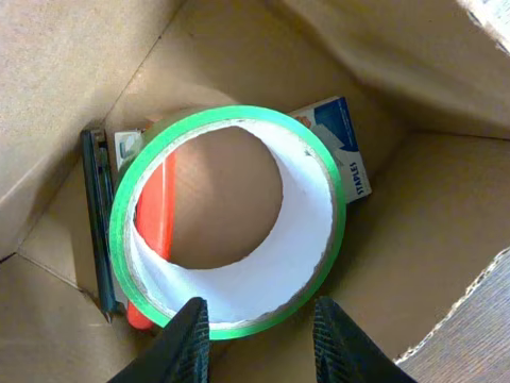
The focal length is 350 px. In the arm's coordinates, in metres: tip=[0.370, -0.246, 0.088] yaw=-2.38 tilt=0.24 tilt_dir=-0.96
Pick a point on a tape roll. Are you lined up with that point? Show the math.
Tape roll: at (256, 288)
Going straight down, the gripper lands at: (257, 217)
Offset right in the image ≈ -0.001 m
Offset up in the image ≈ -0.024 m
Image right, in the arm's axes = (cos(yaw), sin(yaw)) = (cos(-2.38), sin(-2.38)) = (-0.724, -0.690)
Image up, in the arm's axes = (-sin(yaw), cos(yaw)) = (0.690, -0.724)
Move = offset right · image right + offset up · image up = -0.001 · (-0.724, -0.690) + (-0.024) · (0.690, -0.724) = (-0.016, 0.018) m
New position = tip + move = (0.370, -0.246) + (-0.016, 0.018) = (0.354, -0.228) m
Distance to move = √((-0.016)² + 0.018²) = 0.024 m
Lined up (within 0.02 m)? 0.024 ≥ 0.02, so no
